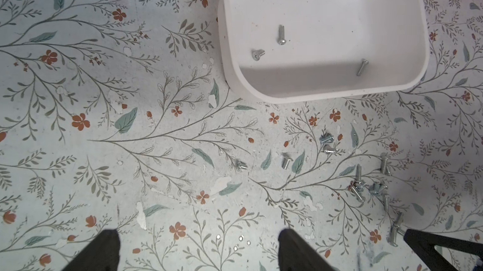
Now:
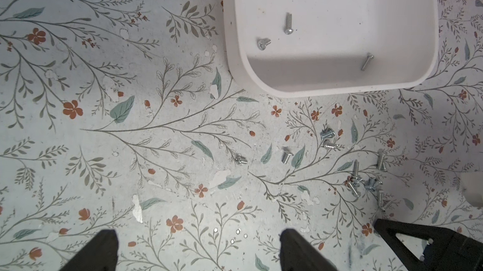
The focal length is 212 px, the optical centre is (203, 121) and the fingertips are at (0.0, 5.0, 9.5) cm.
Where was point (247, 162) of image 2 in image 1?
[247, 168]
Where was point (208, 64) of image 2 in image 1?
[205, 76]
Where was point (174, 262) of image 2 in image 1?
[178, 269]
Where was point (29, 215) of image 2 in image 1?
[40, 222]
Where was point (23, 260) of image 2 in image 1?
[34, 266]
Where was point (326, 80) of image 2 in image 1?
[322, 86]
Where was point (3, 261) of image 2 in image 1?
[15, 267]
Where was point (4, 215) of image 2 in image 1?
[17, 222]
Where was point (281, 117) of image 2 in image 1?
[279, 123]
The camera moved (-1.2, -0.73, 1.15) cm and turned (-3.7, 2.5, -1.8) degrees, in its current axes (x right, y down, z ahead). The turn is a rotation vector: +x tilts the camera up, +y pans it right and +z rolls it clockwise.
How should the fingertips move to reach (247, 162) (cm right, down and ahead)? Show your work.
Same point in image 1: (247, 168)
Lens distortion: small
Corrected for the turn = (247, 168) rotated by (3.7, -2.5, 1.8) degrees = (236, 155)
Disparity in x = 236 − 247 = -11 px
Pixels from centre = 236 − 203 = 33 px
Depth = (focal length × move right − pixels from centre × move ahead) ÷ disparity = (212 × (-1.2) − 33 × 1.15) ÷ (-11) = (-254.4 − 37.95) ÷ (-11) = -292.35 ÷ (-11) = 26.6 cm
Right of the camera ≈ 5.5 cm
Down from the camera ≈ 4.9 cm
From the fingertips = (right, down, depth) − fingertips = (5.5, 4.9, 26.6) − (0.0, 5.0, 9.5) = (5.5, -0.1, 17.1) cm
Between the fingers? no
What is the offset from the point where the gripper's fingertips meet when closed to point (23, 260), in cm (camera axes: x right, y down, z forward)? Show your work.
Same point in image 1: (34, 266)
Lens distortion: small
Corrected for the turn = (34, 266) rotated by (3.7, -2.5, 1.8) degrees = (21, 246)
Disparity in y = 246 − 260 = -14 px
Pixels from centre = 246 − 121 = 125 px
Depth = (focal length × move down − pixels from centre × move ahead) ÷ disparity = (212 × (-0.73) − 125 × 1.15) ÷ (-14) = (-154.76 − 143.75) ÷ (-14) = -298.51 ÷ (-14) = 21.3 cm
Right of the camera ≈ -18.1 cm
Down from the camera ≈ 13.2 cm
From the fingertips = (right, down, depth) − fingertips = (-18.1, 13.2, 21.3) − (0.0, 5.0, 9.5) = (-18.1, 8.2, 11.8) cm
Between the fingers? no
